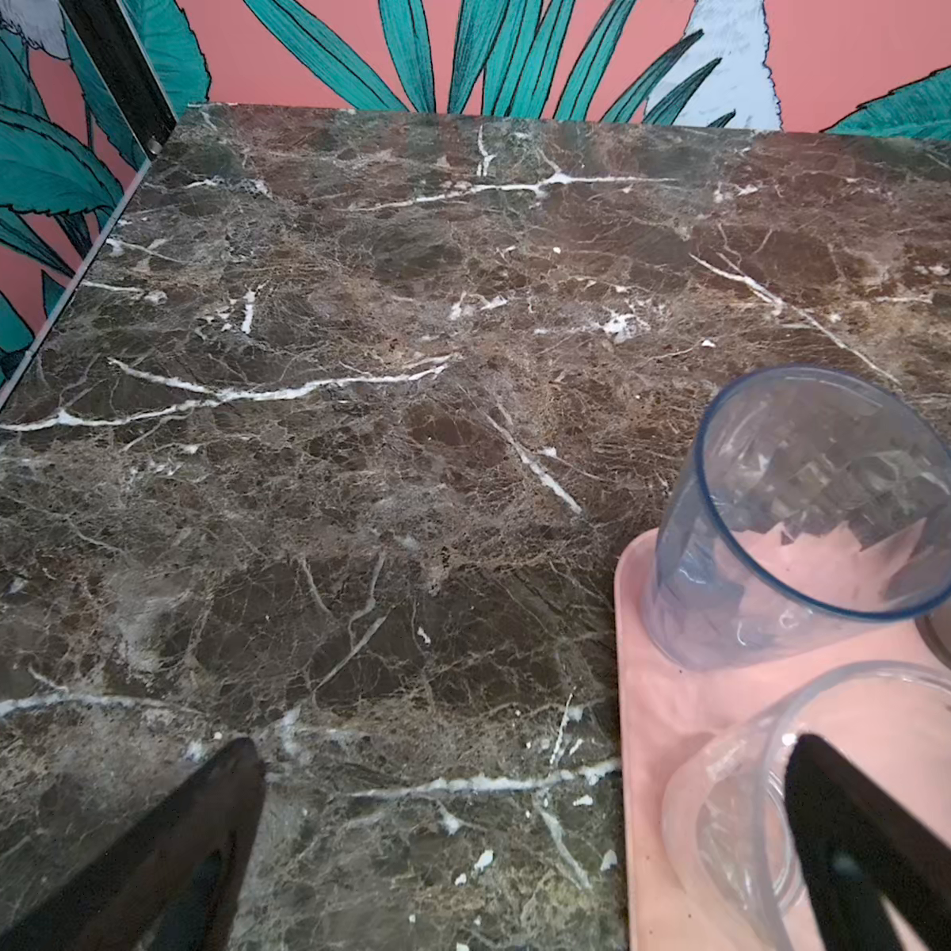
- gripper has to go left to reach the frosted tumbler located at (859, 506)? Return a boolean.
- false
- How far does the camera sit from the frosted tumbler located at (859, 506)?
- It's about 195 mm away.
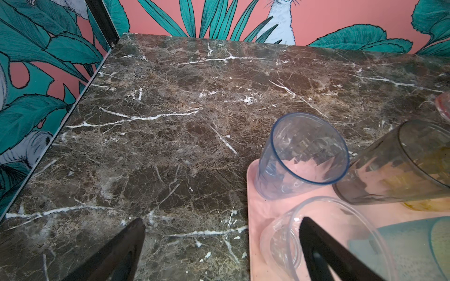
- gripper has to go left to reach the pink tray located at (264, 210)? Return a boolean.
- false
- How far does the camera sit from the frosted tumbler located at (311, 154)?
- It's about 210 mm away.
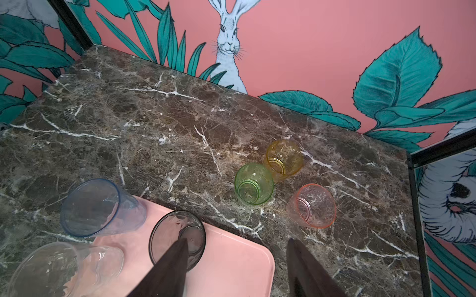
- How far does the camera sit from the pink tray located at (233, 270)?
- It's about 360 mm away.
